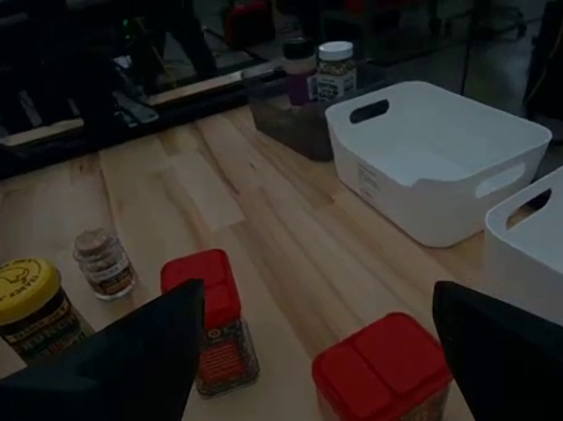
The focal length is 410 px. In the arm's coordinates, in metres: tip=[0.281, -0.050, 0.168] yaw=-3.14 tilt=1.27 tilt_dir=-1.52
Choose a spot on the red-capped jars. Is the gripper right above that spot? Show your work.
Red-capped jars: pixel (385, 372)
Spot straight below the gripper: below the picture
Gap right in the picture ≈ 0.022 m
Gap up in the picture ≈ 0.038 m
Picture right, in the arm's axes = (cos(yaw), sin(yaw)) = (cos(-3.14), sin(-3.14)) = (-1.000, -0.002)
Picture up, in the arm's axes = (-sin(yaw), cos(yaw)) = (0.002, -1.000)
Move = gap right * picture right + gap up * picture up = 0.022 * (-1.000, -0.002) + 0.038 * (0.002, -1.000) = (-0.022, -0.038) m
Target = tip + move = (0.281, -0.050) + (-0.022, -0.038) = (0.259, -0.088) m
Length of the move = sqrt((-0.022)^2 + (-0.038)^2) = 0.044 m
Lined up (within 0.02 m)? 0.044 >= 0.02, so no
